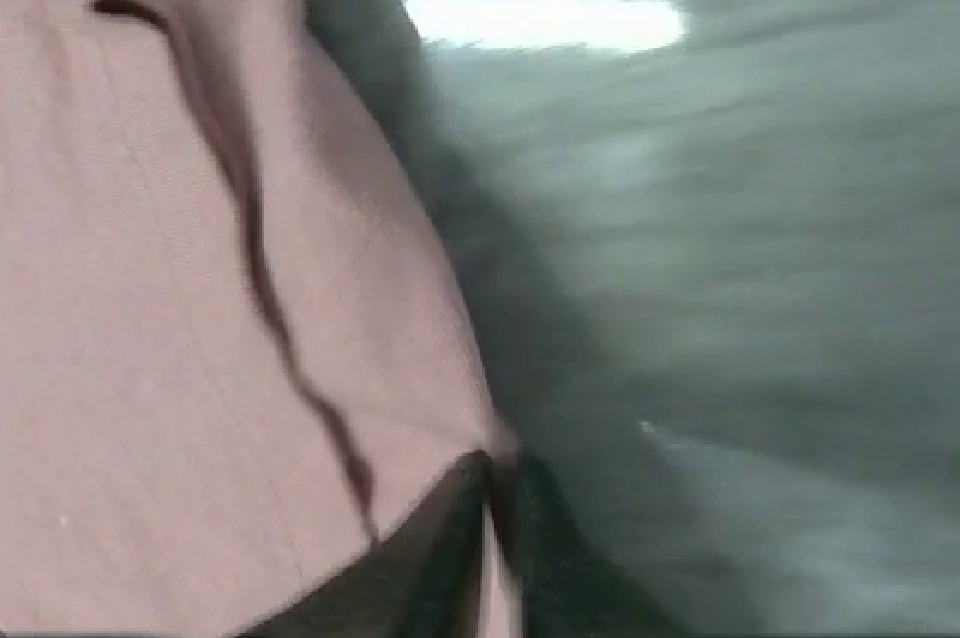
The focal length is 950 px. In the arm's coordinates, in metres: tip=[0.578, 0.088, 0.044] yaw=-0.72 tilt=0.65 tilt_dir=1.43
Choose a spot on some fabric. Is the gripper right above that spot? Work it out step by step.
Fabric: at (111, 353)
Where the gripper would land: (553, 422)
Gap right in the image ≈ -0.097 m
Gap up in the image ≈ 0.003 m
Image right, in the arm's axes = (cos(yaw), sin(yaw)) = (cos(-0.72), sin(-0.72)) = (0.752, -0.659)
Image up, in the arm's axes = (-sin(yaw), cos(yaw)) = (0.659, 0.752)
Move = gap right × image right + gap up × image up = -0.097 × (0.752, -0.659) + 0.003 × (0.659, 0.752) = (-0.071, 0.066) m
Target = tip + move = (0.578, 0.088) + (-0.071, 0.066) = (0.507, 0.154) m
Distance to move = √((-0.071)² + 0.066²) = 0.097 m
Lined up (within 0.02 m)? 0.097 ≥ 0.02, so no
